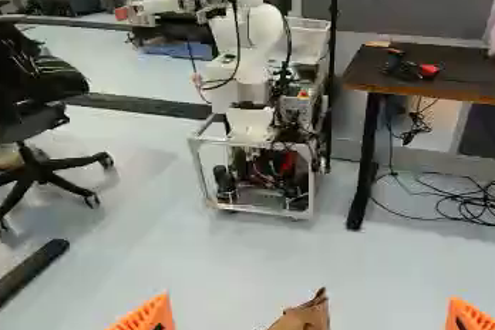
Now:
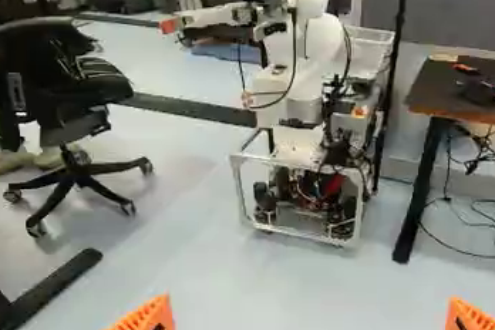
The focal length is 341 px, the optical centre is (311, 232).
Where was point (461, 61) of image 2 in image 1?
[392, 46]
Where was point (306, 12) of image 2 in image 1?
[245, 1]
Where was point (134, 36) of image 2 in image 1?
[82, 38]
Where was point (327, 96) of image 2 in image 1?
[276, 82]
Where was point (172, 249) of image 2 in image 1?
[139, 234]
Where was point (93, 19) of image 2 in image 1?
[37, 23]
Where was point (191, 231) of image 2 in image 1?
[156, 216]
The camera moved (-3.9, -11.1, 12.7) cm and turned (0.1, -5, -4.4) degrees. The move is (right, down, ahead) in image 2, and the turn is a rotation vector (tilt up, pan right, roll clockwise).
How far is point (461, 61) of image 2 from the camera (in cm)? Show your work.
Match in image 1: (392, 46)
Lens distortion: small
Corrected for the turn = (392, 46) rotated by (-0.1, 5, 4.4) degrees = (439, 50)
Disparity in x = 439 - 461 = -22 px
Pixels from centre = 439 - 311 = 128 px
Depth = (focal length · move right - pixels from centre · move ahead) / disparity = (341 · (-3.9) - 128 · 12.7) / (-22) = (-1329.9 - 1625.6) / (-22) = -2955.5 / (-22) = 134.3 cm
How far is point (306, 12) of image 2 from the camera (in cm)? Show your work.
Match in image 1: (245, 1)
Lens distortion: small
Corrected for the turn = (245, 1) rotated by (-0.1, 5, 4.4) degrees = (293, 1)
Disparity in x = 293 - 306 = -13 px
Pixels from centre = 293 - 311 = -18 px
Depth = (focal length · move right - pixels from centre · move ahead) / disparity = (341 · (-3.9) - (-18) · 12.7) / (-13) = (-1329.9 - (-228.6)) / (-13) = -1101.3 / (-13) = 84.7 cm
